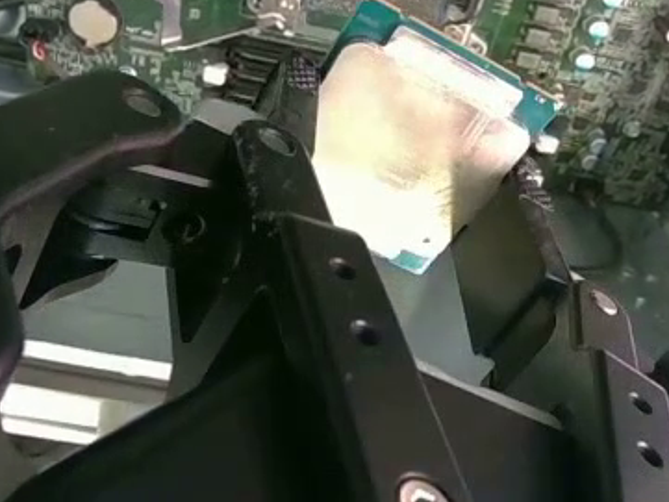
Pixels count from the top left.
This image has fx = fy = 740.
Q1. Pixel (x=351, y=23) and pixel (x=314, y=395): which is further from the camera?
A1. pixel (x=351, y=23)

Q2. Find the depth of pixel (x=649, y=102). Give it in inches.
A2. 12.6

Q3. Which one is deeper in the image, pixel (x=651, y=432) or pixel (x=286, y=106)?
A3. pixel (x=286, y=106)

